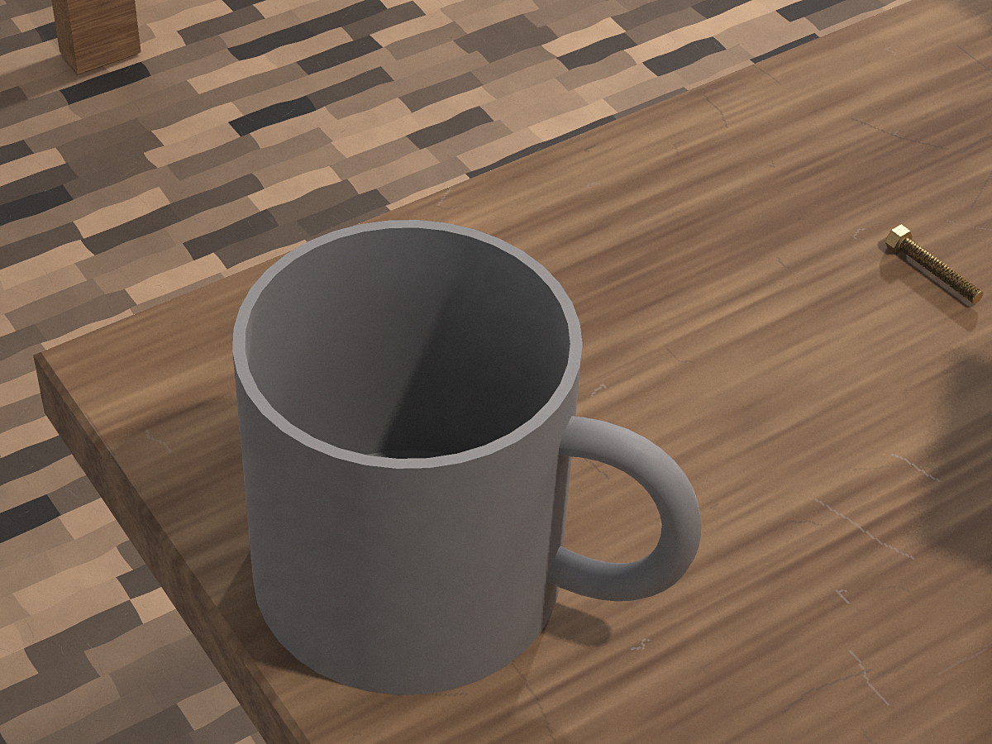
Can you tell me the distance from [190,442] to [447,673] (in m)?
0.114

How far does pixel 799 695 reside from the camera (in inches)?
20.41

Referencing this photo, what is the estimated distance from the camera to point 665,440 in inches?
22.82

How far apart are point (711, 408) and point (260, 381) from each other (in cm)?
15.1

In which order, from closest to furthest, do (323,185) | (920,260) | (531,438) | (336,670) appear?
(531,438) → (336,670) → (920,260) → (323,185)

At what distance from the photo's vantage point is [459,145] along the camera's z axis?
1903 millimetres

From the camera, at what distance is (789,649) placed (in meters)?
0.529

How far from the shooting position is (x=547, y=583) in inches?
20.34

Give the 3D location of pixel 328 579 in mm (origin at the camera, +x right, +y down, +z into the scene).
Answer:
(-41, 51, 485)

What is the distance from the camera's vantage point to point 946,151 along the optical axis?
0.677 m

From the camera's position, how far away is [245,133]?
190.5cm

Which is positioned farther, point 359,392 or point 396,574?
point 359,392

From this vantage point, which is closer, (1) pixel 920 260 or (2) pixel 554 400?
(2) pixel 554 400

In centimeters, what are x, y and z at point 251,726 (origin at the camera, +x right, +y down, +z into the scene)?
(-17.9, 26.0, 143.7)

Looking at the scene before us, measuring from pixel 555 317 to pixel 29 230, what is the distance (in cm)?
138.2

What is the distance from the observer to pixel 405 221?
0.507 m

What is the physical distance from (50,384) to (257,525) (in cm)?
12.4
